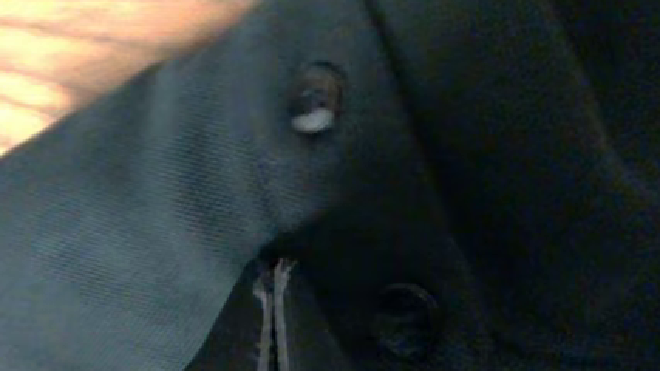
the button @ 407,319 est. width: 11 millimeters
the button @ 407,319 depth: 89 millimeters
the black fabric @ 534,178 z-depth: 90 millimeters
